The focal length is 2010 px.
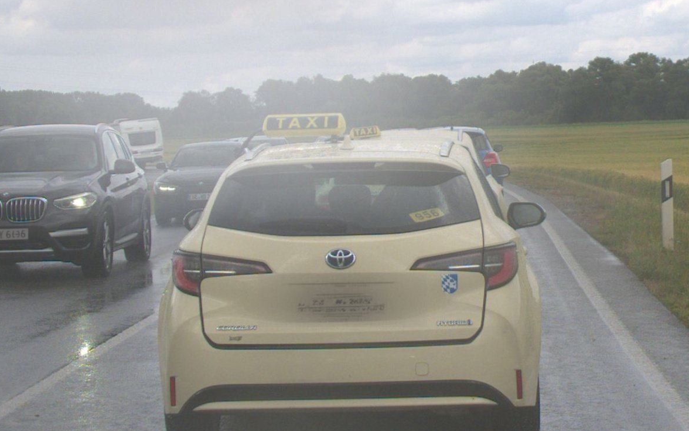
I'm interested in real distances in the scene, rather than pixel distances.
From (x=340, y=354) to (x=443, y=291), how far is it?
1.64 feet

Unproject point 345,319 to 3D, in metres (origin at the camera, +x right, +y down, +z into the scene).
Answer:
(0.01, 0.43, 8.49)

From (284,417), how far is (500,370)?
3.02 ft

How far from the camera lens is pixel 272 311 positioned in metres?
8.44

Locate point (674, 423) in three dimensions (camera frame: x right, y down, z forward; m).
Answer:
(1.68, 1.05, 10.20)

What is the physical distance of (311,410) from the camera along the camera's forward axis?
8384 mm

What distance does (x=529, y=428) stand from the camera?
28.2ft

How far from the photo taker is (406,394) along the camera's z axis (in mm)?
8365

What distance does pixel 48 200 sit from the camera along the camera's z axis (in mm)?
21564

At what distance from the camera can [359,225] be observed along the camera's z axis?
9.18 metres

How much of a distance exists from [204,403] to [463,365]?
110 cm

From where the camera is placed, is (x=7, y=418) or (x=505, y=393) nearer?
(x=505, y=393)

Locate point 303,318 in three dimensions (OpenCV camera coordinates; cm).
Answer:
(-17, 43, 848)

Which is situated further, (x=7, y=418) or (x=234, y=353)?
(x=7, y=418)

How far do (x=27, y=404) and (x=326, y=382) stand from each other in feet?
10.8

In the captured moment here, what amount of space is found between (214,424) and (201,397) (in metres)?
0.14

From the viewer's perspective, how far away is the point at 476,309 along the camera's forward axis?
8.47 m

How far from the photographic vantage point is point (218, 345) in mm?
8484

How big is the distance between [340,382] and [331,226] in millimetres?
1095

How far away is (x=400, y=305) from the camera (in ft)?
27.8
